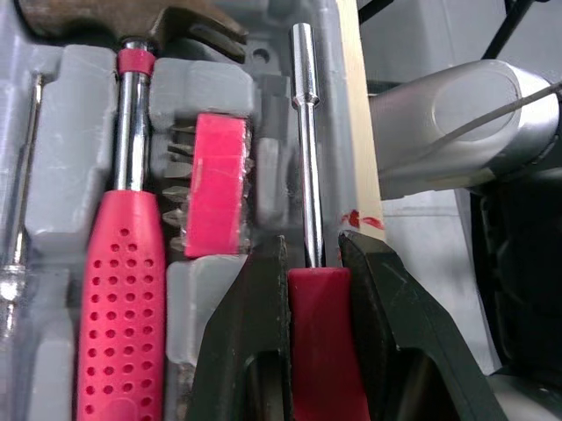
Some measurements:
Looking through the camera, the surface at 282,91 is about 4.9 inches away.
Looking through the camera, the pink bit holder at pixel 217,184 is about 4.2 inches away.
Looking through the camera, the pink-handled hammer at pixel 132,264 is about 3.9 inches away.
